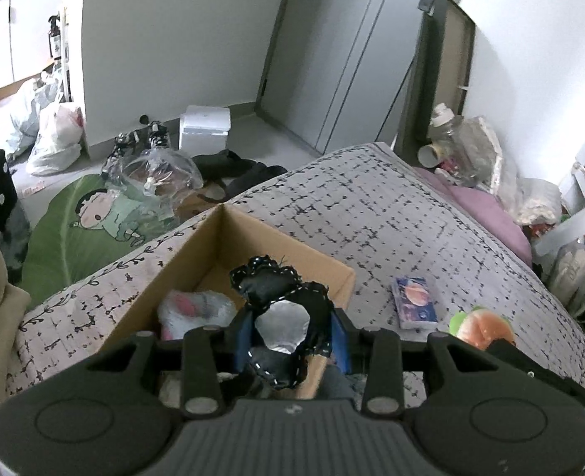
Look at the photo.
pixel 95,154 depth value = 102 cm
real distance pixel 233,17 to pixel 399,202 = 111 cm
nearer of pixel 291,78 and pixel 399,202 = Pixel 399,202
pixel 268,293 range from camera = 14 cm
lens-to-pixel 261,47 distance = 128 cm
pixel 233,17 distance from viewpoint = 105 cm
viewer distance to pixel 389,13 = 88 cm
